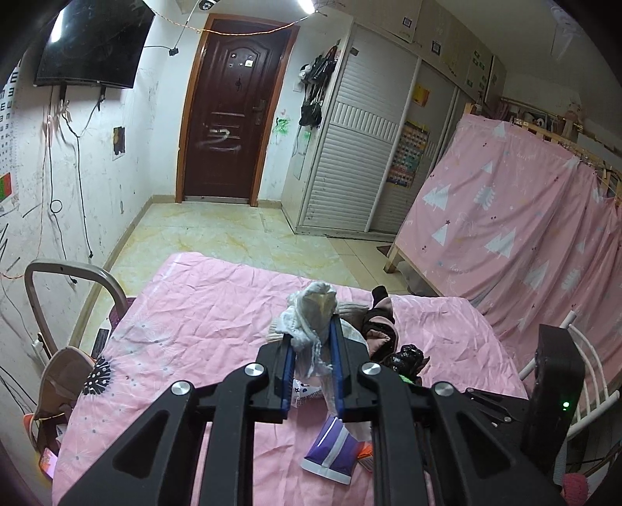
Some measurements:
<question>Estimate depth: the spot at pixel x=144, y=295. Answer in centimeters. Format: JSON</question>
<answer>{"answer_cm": 24.4}</answer>
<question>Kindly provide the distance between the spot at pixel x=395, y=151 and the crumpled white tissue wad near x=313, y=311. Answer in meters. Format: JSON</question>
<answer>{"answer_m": 2.305}</answer>
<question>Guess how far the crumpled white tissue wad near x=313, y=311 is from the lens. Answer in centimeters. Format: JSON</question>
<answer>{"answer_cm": 11.4}</answer>
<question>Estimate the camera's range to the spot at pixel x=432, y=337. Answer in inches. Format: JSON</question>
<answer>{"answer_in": 12.4}</answer>
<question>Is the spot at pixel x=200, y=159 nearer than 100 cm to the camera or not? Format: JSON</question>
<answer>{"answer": false}</answer>
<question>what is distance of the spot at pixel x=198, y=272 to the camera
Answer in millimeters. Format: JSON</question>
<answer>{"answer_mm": 308}</answer>
